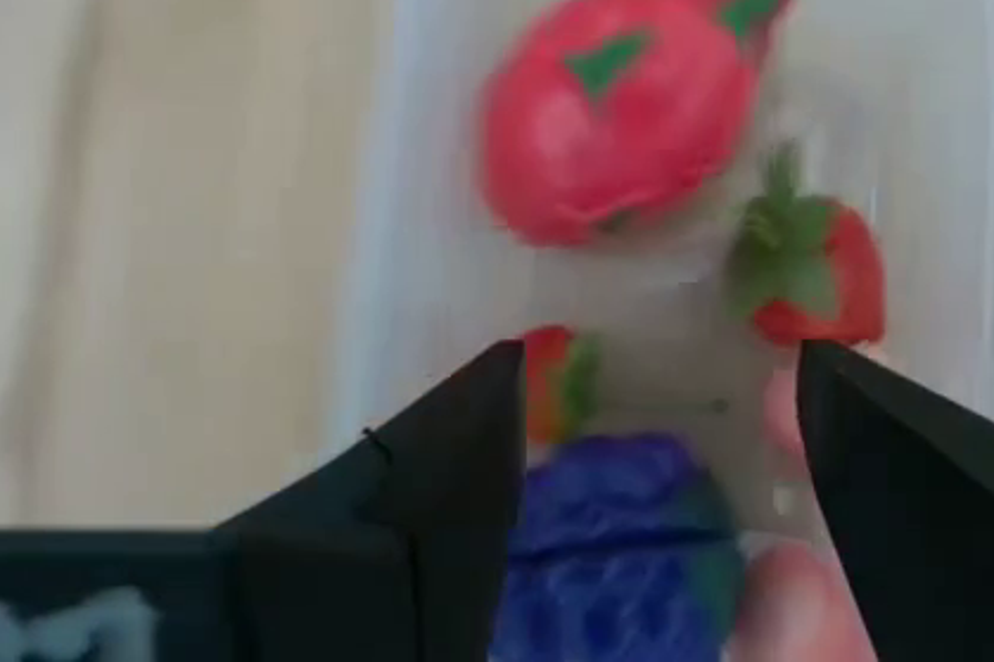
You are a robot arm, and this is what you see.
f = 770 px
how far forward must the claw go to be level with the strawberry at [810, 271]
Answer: ~39 millimetres
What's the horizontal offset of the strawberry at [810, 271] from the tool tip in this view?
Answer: right: 32 millimetres
